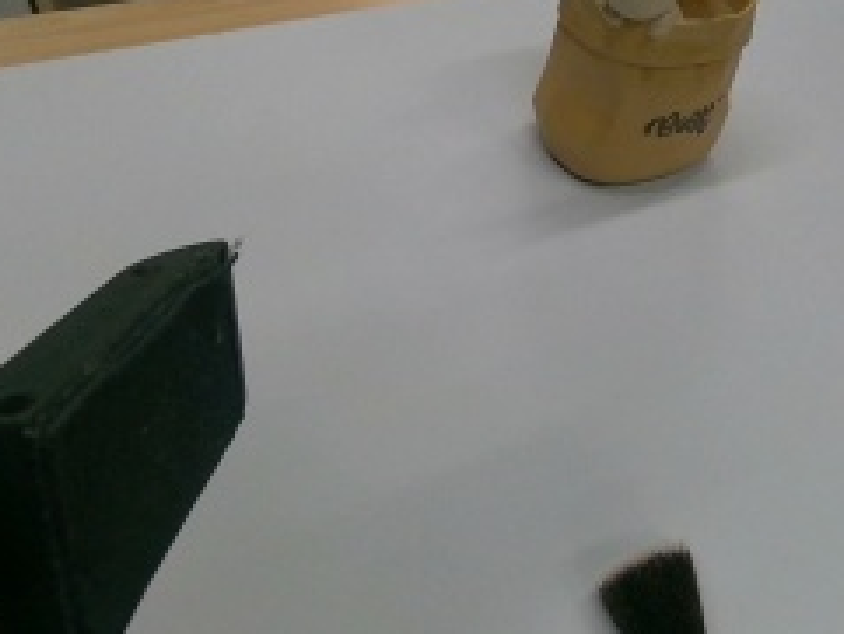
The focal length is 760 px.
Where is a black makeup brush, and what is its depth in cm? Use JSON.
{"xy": [656, 600], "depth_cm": 19.7}
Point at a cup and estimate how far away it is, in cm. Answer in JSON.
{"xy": [646, 75], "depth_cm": 29.4}
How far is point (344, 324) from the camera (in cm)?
26.5
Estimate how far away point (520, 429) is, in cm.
23.8
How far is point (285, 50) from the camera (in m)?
0.398
